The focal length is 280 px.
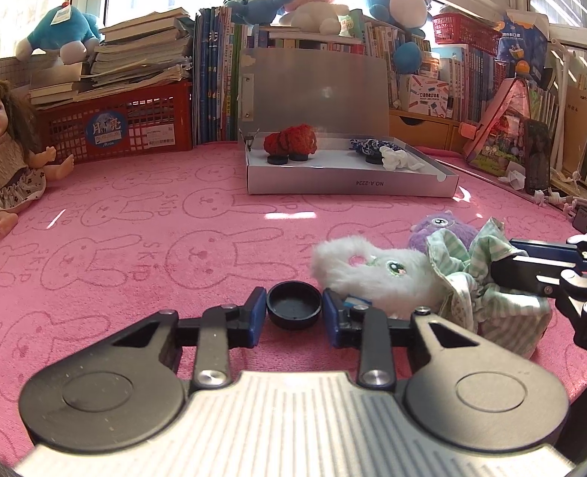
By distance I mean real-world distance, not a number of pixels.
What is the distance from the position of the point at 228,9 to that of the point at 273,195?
41.5cm

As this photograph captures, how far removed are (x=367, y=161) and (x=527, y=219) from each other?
0.990 feet

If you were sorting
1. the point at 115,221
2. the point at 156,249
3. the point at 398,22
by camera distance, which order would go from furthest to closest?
the point at 398,22 > the point at 115,221 > the point at 156,249

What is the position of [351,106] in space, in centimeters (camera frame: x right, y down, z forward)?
(12.1, -27.4, 53.0)

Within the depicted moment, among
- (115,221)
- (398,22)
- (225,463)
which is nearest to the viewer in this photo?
(225,463)

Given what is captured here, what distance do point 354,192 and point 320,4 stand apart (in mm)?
512

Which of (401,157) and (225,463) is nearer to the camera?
(225,463)

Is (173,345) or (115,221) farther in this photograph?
(115,221)

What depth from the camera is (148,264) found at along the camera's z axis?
0.209 metres

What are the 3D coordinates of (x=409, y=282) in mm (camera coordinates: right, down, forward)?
(65, 25, 146)

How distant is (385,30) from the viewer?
1.701 ft

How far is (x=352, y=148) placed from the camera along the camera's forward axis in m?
0.518

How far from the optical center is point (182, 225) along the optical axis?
26.4cm

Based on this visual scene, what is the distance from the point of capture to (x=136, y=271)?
0.200 metres

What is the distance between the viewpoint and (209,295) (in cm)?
18.7

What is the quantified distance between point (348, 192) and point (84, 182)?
16.48 inches

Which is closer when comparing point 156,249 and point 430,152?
point 156,249

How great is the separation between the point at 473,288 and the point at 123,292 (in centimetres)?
22.8

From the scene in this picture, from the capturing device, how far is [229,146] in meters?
0.527

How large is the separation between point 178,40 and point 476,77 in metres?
0.759

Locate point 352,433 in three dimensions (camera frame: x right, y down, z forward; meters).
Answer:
(0.011, 0.036, 0.042)

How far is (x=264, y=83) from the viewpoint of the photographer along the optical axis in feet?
1.617

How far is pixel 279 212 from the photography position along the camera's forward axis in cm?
29.7
